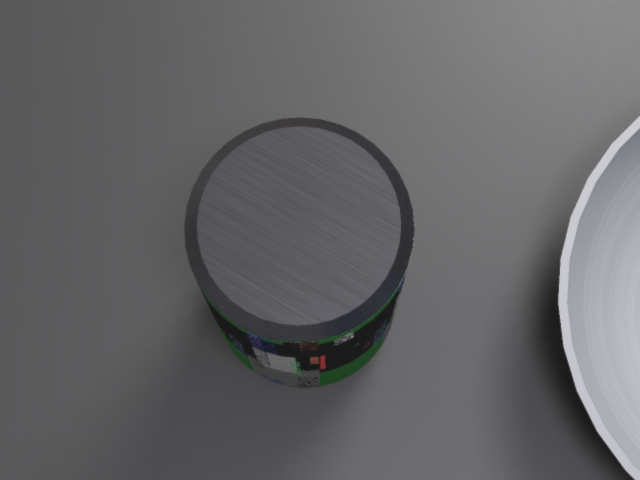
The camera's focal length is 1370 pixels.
Query: How much farther off is the point at (325, 441) than the point at (398, 270)?
Result: Looks like 10.9 cm.
Query: How much farther off is the point at (237, 350) than the can near (300, 248)?
Result: Looks like 7.8 cm.
Query: How much farther off is the point at (493, 71) than the point at (261, 363)?
Result: Looks like 7.3 cm.
Query: How much farther off is the point at (585, 328) than the point at (289, 235)?
Result: Looks like 8.9 cm.
